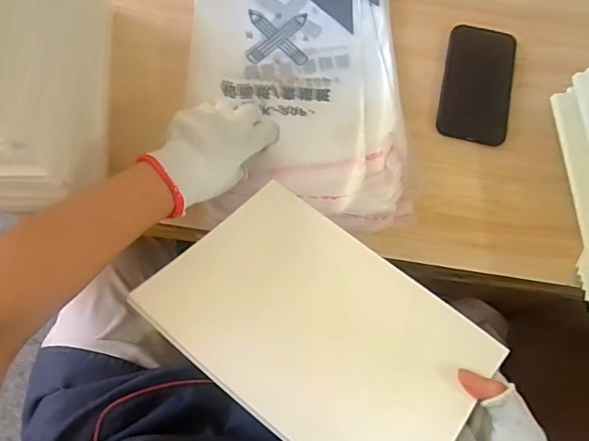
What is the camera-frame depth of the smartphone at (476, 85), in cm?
57.9
